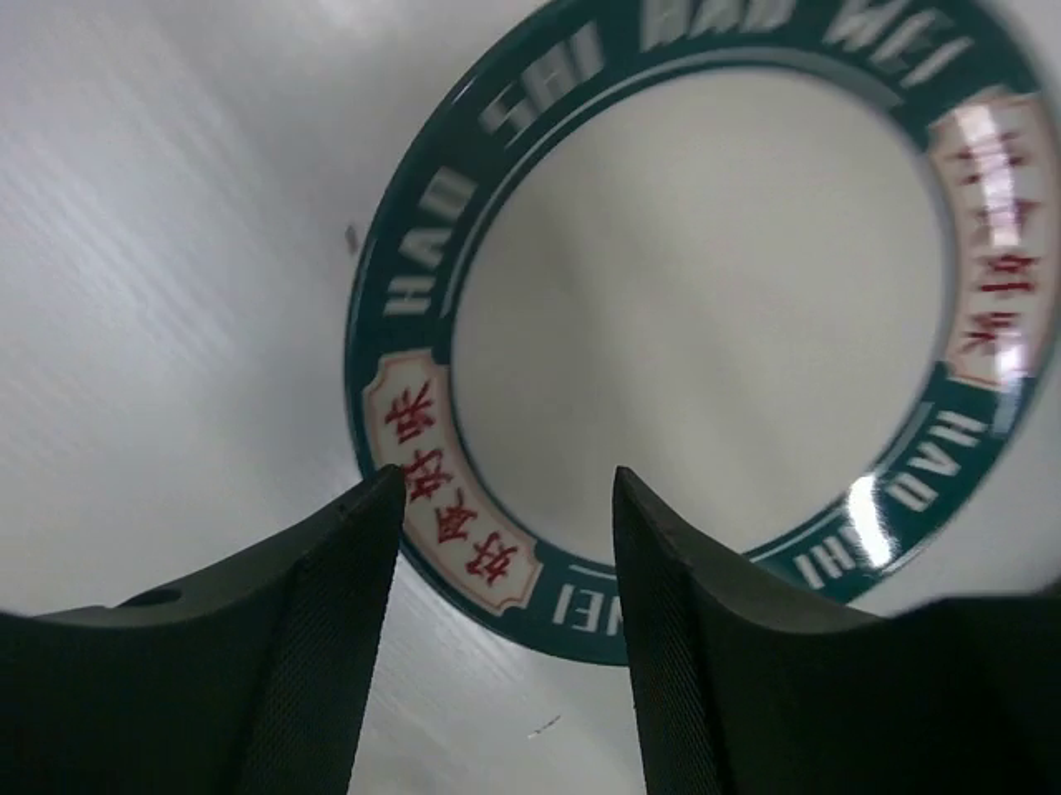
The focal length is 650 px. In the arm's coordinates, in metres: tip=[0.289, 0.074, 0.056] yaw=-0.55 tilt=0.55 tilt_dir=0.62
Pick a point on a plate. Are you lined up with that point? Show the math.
Plate: pixel (726, 249)
Spot straight below the gripper: (476, 408)
Offset right in the image ~ 0.074 m
Offset up in the image ~ 0.043 m
Image right, in the arm's axes = (cos(yaw), sin(yaw)) = (cos(-0.55), sin(-0.55)) = (0.853, -0.523)
Image up, in the arm's axes = (-sin(yaw), cos(yaw)) = (0.523, 0.853)
Move = offset right * image right + offset up * image up = 0.074 * (0.853, -0.523) + 0.043 * (0.523, 0.853) = (0.086, -0.002) m
New position = tip + move = (0.289, 0.074) + (0.086, -0.002) = (0.375, 0.072) m
Distance to move = sqrt(0.086**2 + (-0.002)**2) = 0.086 m
Lined up (within 0.02 m)? 0.086 >= 0.02, so no
